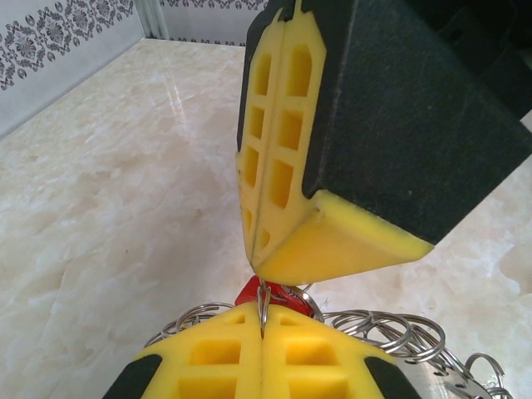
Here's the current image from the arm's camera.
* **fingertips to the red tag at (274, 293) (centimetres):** 0.9
